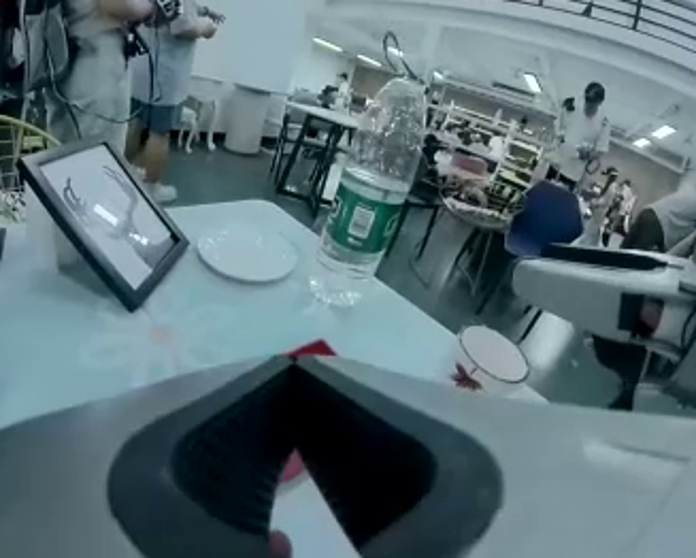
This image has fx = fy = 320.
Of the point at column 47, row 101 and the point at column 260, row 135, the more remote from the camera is the point at column 260, row 135.
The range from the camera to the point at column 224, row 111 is 267.5 centimeters.
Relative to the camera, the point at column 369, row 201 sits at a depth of 35.8 centimeters.
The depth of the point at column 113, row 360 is 25.4 centimeters.
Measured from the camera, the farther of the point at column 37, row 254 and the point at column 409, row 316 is the point at column 409, row 316.
